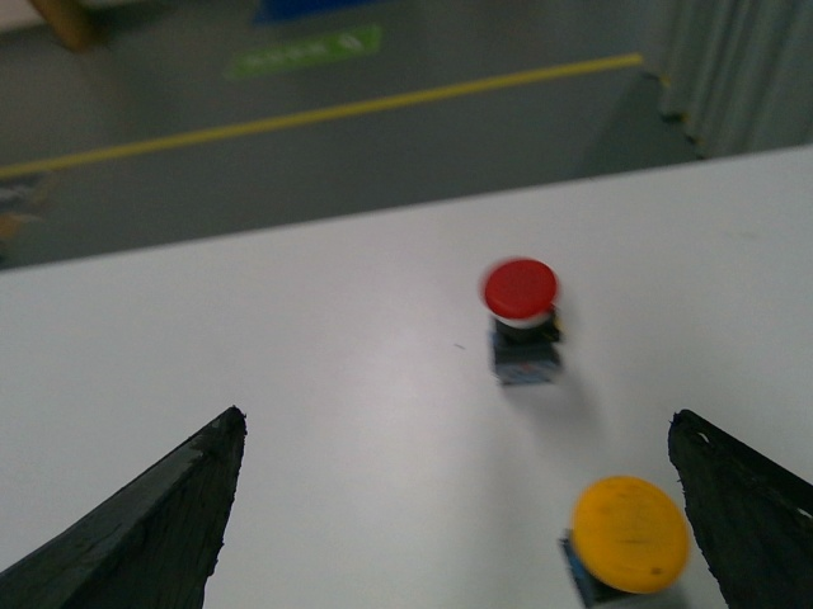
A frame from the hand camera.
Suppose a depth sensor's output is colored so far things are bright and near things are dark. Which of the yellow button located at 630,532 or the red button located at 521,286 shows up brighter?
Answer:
the red button
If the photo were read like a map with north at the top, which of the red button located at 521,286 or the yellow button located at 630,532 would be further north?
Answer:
the red button
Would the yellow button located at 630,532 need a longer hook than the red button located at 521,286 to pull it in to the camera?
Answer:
no
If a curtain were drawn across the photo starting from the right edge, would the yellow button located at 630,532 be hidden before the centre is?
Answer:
yes
